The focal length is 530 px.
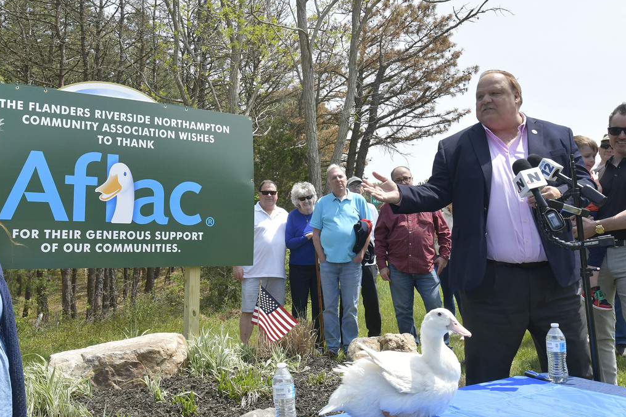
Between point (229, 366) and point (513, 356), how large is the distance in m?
2.50

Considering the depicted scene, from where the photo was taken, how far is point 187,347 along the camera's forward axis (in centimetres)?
487

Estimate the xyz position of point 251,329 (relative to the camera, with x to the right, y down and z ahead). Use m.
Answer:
(-0.71, 1.39, 6.08)

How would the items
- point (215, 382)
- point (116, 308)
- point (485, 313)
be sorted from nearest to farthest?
point (485, 313) → point (215, 382) → point (116, 308)

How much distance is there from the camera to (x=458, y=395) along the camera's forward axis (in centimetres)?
248

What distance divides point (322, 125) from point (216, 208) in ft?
43.4

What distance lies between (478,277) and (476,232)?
9.3 inches

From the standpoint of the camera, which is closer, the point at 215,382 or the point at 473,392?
the point at 473,392

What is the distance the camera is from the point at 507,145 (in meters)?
3.14

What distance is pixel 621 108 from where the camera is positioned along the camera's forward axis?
387 centimetres

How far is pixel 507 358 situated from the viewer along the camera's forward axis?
9.63 feet

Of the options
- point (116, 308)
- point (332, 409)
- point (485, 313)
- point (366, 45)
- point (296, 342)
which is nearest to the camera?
point (332, 409)

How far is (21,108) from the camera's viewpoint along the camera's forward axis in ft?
14.9

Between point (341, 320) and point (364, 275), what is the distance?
2.37 feet

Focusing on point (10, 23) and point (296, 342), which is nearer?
point (296, 342)

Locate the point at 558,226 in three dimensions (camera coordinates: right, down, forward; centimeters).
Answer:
(110, 8, 249)

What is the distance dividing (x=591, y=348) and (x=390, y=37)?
17.6m

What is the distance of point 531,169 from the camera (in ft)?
8.35

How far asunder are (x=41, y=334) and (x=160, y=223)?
4252 mm

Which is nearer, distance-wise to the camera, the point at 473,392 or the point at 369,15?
the point at 473,392

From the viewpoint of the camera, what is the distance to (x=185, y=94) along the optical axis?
36.3 feet

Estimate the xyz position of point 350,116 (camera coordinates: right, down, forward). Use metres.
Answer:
(0.85, -2.15, 12.28)

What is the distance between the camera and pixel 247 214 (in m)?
5.92
